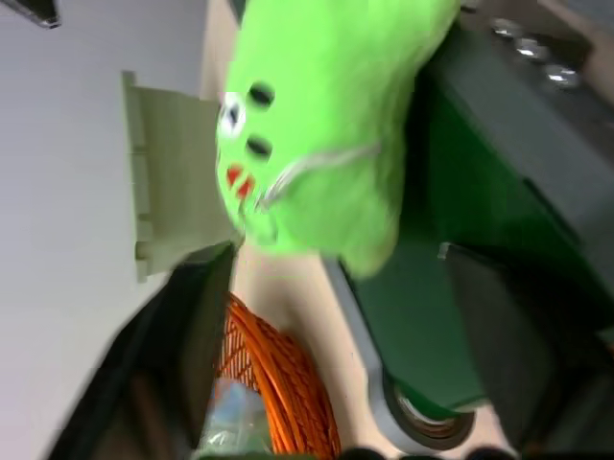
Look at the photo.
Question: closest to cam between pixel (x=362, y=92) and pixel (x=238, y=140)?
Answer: pixel (x=362, y=92)

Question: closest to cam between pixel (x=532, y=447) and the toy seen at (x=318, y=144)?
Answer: pixel (x=532, y=447)

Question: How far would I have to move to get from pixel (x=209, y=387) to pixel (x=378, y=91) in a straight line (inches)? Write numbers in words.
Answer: three inches

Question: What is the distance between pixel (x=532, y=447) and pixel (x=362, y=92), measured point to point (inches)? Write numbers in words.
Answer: three inches

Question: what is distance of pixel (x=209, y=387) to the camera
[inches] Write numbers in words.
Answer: three inches

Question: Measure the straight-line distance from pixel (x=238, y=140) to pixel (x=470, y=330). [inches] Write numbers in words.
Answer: three inches

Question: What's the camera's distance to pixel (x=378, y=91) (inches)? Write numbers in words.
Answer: four inches

